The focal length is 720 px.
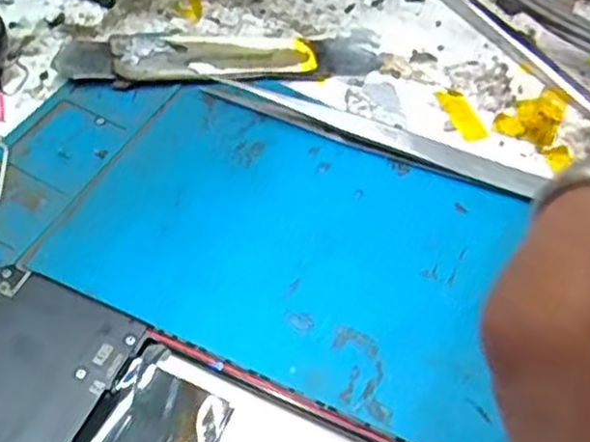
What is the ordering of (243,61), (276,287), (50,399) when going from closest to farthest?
(50,399)
(276,287)
(243,61)

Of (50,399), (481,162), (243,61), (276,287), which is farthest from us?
(243,61)

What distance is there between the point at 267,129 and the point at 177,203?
4.2cm

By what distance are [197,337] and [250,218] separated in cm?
4.5

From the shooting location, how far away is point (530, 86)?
0.27 m

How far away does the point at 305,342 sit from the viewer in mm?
200

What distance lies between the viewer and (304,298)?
0.683 feet

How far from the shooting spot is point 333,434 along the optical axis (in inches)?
7.00

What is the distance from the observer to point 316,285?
0.692 ft

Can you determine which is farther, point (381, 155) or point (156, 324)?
point (381, 155)

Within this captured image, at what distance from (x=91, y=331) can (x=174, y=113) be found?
0.291 ft

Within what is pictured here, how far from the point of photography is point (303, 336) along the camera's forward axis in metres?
0.20

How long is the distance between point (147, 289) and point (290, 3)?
0.466 ft

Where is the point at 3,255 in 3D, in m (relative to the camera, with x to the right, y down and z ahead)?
(-0.085, 0.010, 0.208)

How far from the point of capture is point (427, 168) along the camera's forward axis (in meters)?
0.24

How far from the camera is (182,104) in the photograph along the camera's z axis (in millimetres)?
249

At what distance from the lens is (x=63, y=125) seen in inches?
9.38

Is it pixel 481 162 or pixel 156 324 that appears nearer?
pixel 156 324

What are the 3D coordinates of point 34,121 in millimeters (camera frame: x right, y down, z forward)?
(-86, -33, 237)

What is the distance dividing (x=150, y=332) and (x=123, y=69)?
0.10m

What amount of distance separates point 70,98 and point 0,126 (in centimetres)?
2.4

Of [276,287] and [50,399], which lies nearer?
[50,399]

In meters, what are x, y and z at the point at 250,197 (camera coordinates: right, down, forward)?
(-0.014, -0.008, 0.229)
